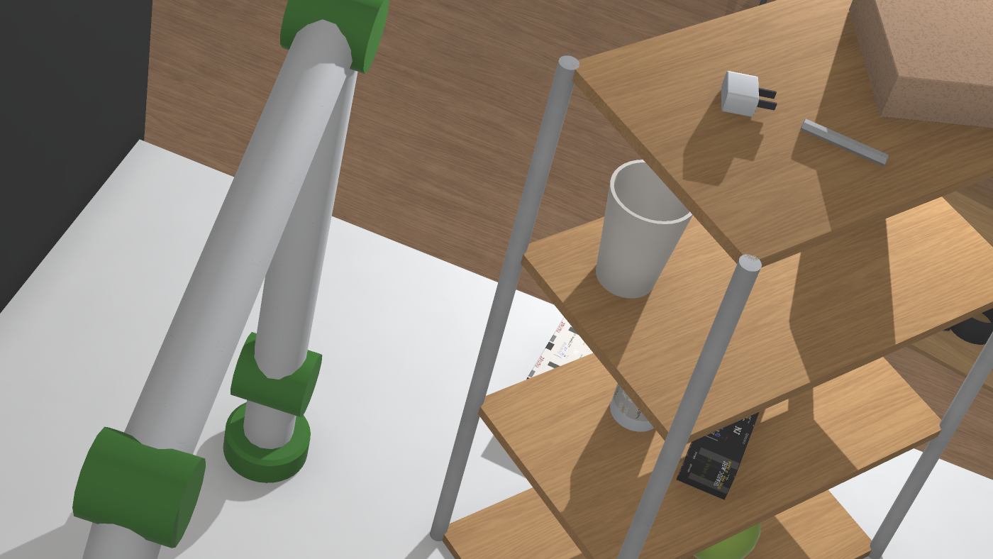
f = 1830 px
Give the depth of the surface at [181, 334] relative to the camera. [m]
About 1.24 meters

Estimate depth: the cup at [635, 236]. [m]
About 1.39 meters

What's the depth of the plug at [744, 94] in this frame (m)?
About 1.31 meters

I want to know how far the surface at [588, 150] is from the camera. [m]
About 3.32 meters

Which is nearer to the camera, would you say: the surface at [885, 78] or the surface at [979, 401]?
The surface at [885, 78]

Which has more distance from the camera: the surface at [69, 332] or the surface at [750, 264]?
The surface at [69, 332]

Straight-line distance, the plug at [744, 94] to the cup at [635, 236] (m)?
About 0.15 meters

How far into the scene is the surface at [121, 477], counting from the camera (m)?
About 1.17 meters

